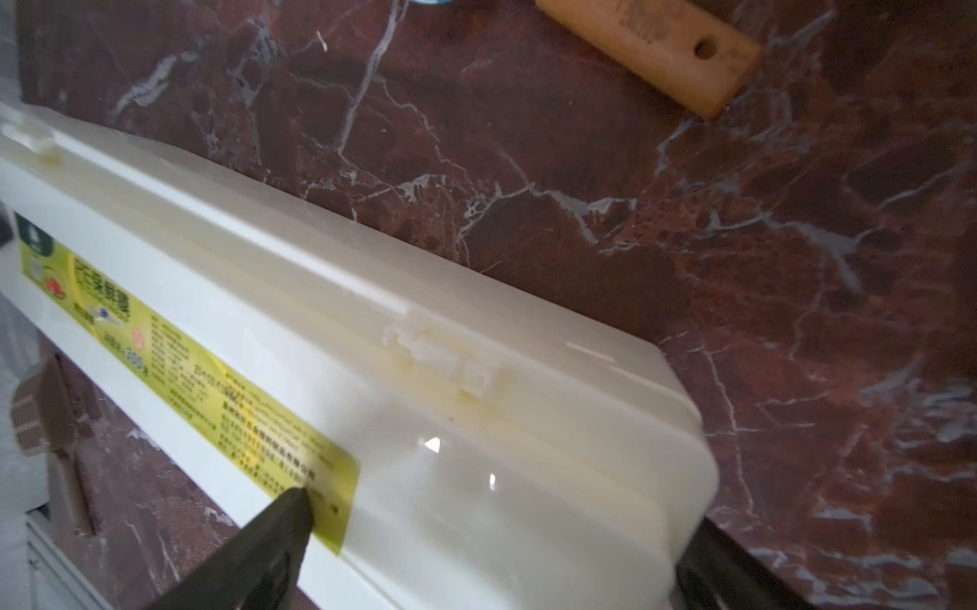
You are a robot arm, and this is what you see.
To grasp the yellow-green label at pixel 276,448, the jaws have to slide left.
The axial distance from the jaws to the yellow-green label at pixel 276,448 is 0.9 cm.
